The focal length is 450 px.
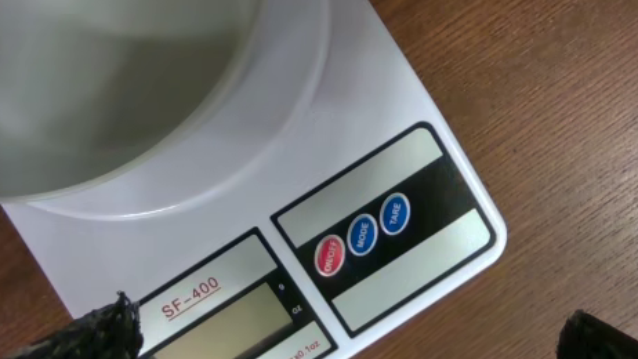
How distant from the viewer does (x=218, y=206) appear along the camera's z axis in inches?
6.54

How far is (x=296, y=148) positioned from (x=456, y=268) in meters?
0.076

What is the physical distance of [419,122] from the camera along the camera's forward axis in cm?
16.4

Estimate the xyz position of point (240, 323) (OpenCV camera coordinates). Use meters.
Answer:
(-0.029, 0.053, 0.170)

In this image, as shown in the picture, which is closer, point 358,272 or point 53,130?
point 53,130

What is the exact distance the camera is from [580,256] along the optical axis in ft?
0.594

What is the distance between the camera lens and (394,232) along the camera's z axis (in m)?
0.167

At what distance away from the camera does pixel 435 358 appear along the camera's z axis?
184 mm

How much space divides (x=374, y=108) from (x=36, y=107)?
112 millimetres

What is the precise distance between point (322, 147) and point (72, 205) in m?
0.086

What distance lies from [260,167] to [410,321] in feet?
0.292

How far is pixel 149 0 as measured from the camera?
0.493 ft

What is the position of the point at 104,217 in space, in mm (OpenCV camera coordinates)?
(-72, 13, 157)

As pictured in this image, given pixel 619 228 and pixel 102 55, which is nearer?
pixel 102 55

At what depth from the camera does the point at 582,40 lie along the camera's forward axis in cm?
18.3

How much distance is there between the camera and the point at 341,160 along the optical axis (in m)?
0.165

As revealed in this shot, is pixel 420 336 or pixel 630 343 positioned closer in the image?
pixel 630 343
